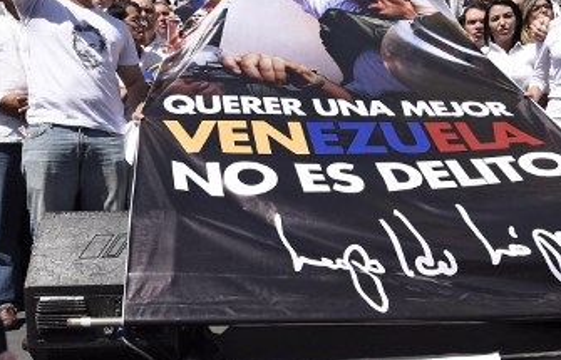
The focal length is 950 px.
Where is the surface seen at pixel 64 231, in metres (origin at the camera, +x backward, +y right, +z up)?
(-2.91, -0.66, -0.16)

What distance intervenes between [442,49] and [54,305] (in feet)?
6.23

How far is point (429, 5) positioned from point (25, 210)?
2101 mm

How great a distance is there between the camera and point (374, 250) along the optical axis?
273 cm

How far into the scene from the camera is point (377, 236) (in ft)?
9.07

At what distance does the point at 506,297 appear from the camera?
2719 millimetres

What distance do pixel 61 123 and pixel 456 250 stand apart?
1811mm

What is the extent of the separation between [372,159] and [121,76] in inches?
65.0

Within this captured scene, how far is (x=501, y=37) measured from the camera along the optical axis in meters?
5.96

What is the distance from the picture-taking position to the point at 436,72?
3.63 m

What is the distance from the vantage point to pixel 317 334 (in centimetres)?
285

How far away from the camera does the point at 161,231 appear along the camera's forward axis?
269 cm

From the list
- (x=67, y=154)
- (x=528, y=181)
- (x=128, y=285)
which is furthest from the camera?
(x=67, y=154)

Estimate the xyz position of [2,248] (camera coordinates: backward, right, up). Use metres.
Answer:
(-4.02, -1.18, -0.29)

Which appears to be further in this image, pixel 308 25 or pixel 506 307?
pixel 308 25

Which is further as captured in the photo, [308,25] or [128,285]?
[308,25]

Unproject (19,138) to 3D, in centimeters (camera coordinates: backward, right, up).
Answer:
(-418, -116, 19)

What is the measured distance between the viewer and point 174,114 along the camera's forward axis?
3144 mm

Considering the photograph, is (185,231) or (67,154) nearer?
(185,231)

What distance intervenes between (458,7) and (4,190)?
4.77 meters

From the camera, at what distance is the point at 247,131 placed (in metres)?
3.11

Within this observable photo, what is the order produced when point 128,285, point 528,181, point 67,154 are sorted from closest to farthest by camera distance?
point 128,285 < point 528,181 < point 67,154

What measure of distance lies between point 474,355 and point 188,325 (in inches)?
32.2
